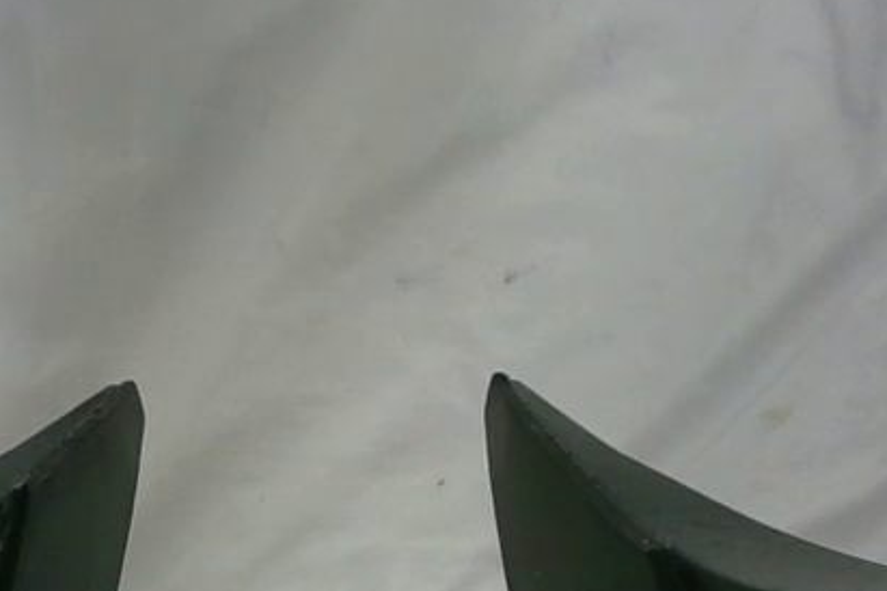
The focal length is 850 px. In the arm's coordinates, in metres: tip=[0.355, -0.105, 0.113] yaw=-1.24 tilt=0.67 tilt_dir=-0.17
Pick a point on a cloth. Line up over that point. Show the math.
Cloth: at (294, 102)
Going straight down, the gripper lands at: (188, 266)
Gap right in the image ≈ 0.031 m
Gap up in the image ≈ 0.044 m
Image right, in the arm's axes = (cos(yaw), sin(yaw)) = (cos(-1.24), sin(-1.24)) = (0.325, -0.946)
Image up, in the arm's axes = (-sin(yaw), cos(yaw)) = (0.946, 0.325)
Move = gap right × image right + gap up × image up = 0.031 × (0.325, -0.946) + 0.044 × (0.946, 0.325) = (0.052, -0.015) m
New position = tip + move = (0.355, -0.105) + (0.052, -0.015) = (0.407, -0.120) m
Length of the move = √(0.052² + (-0.015)²) = 0.054 m
Lined up already (within 0.02 m)? 0.054 ≥ 0.02, so no
